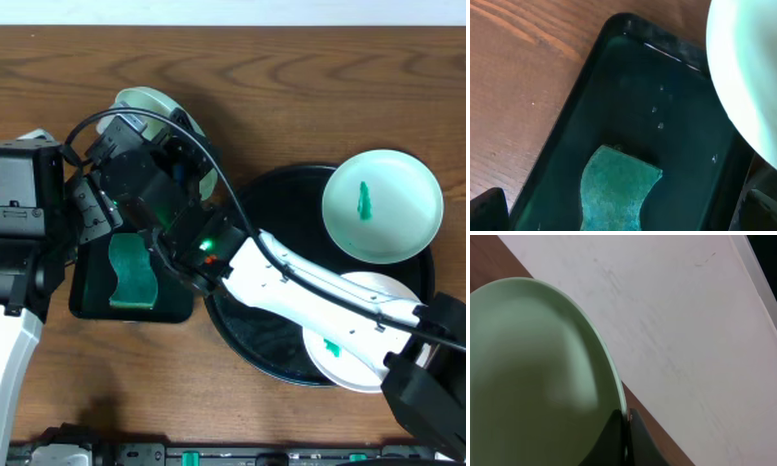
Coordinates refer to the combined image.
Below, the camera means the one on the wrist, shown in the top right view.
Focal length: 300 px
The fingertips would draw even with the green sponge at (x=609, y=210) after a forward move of 5.1 inches.
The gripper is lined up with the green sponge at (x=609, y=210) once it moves 0.5 inches to the left and 5.5 inches down.
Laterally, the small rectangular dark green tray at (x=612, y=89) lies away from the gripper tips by 0.5 inches to the left.
